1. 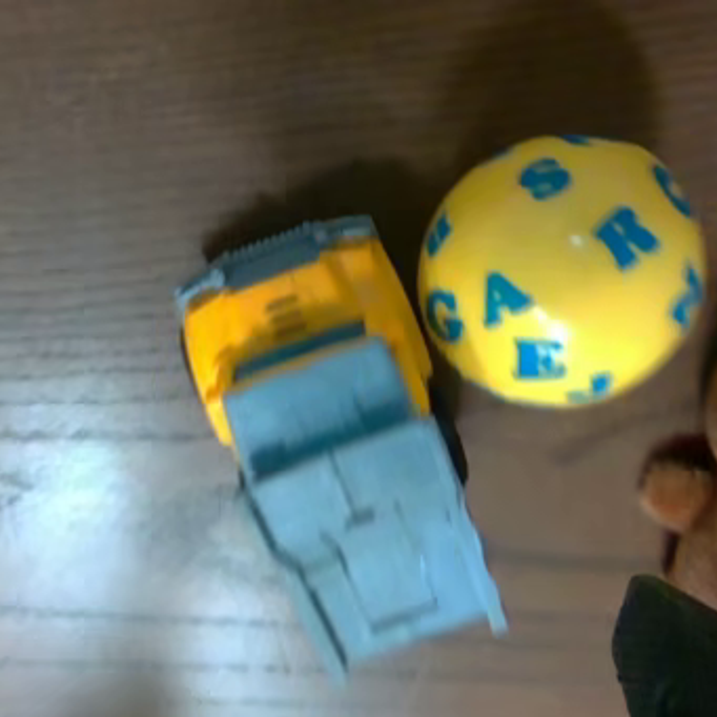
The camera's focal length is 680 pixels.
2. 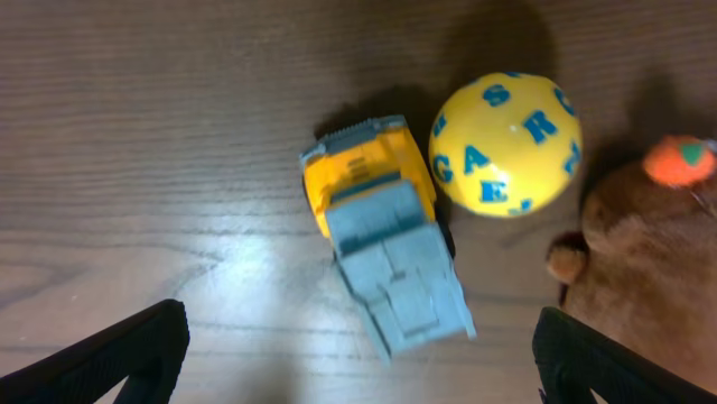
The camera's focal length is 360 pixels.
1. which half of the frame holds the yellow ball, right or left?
Right.
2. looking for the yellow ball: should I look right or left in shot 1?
Right.
